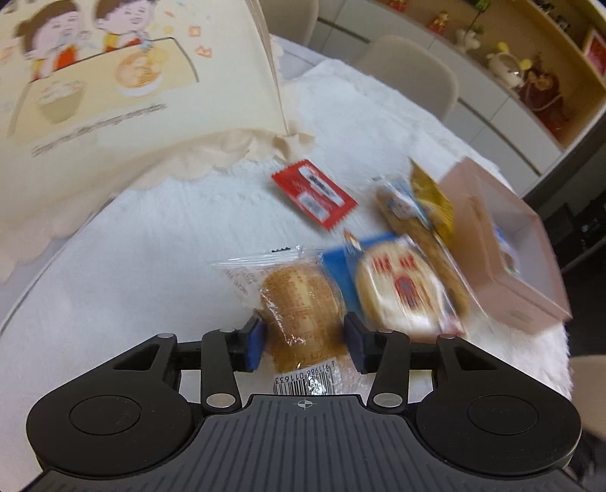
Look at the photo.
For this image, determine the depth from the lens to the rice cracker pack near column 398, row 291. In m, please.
In this image, the depth of the rice cracker pack near column 398, row 291 is roughly 0.193 meters.
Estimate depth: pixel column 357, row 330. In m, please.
In this image, the depth of pixel column 357, row 330 is roughly 0.111 meters.
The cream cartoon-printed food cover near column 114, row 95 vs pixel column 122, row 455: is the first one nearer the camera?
no
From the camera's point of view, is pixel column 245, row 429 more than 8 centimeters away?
no
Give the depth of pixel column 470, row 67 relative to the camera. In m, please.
The estimated depth of pixel column 470, row 67 from the camera is 0.882 meters.
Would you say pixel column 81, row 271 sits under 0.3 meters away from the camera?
yes
